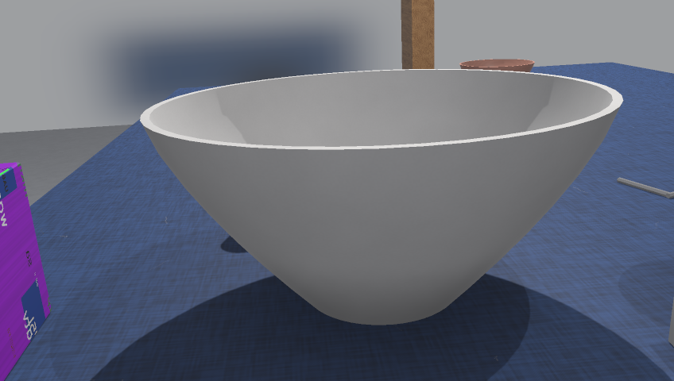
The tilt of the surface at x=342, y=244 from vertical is 33 deg.
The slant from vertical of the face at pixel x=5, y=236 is 0 deg.
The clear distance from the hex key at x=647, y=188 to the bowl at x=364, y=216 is 15 centimetres.
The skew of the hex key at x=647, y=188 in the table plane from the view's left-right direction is 67 deg.
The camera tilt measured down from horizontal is 17 deg.
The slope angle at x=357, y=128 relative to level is 57 deg.
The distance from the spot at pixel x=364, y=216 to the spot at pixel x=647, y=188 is 29 centimetres.
